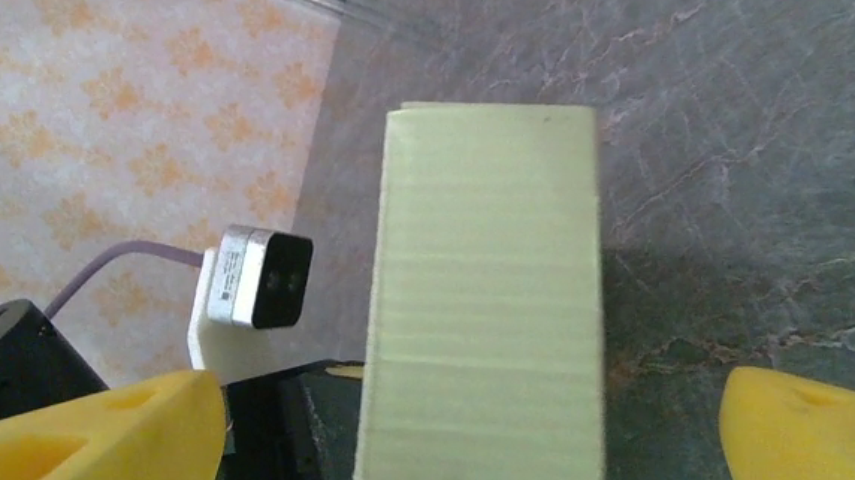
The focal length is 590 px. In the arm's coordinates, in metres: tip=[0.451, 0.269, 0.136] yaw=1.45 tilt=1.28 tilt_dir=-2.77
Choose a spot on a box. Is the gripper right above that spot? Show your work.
Box: pixel (486, 332)
Going straight down, the gripper lands at: (512, 400)
Error right in the picture ≈ 0.001 m
Error up in the picture ≈ 0.011 m
Picture right, in the arm's axes = (cos(yaw), sin(yaw)) = (cos(1.45), sin(1.45)) = (0.121, 0.993)
Picture up, in the arm's axes = (-sin(yaw), cos(yaw)) = (-0.993, 0.121)
Move = error right × picture right + error up × picture up = 0.001 × (0.121, 0.993) + 0.011 × (-0.993, 0.121) = (-0.011, 0.002) m
New position = tip + move = (0.451, 0.269) + (-0.011, 0.002) = (0.440, 0.271) m
Length of the move = √((-0.011)² + 0.002²) = 0.011 m
Lined up (within 0.02 m)? 0.011 < 0.02, so yes
